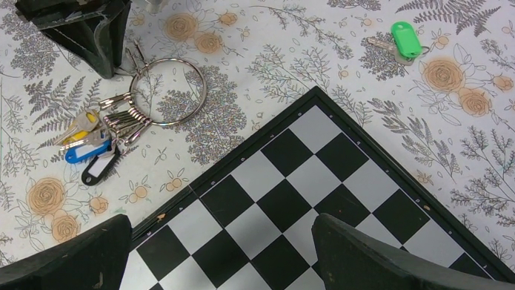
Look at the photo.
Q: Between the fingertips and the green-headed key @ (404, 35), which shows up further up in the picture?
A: The green-headed key @ (404, 35)
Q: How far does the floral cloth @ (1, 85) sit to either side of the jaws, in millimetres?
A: Left by 254 millimeters
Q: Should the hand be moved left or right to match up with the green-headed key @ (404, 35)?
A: Right
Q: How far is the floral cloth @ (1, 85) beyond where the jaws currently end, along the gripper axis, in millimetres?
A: About 236 millimeters
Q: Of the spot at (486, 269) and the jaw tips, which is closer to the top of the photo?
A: The jaw tips
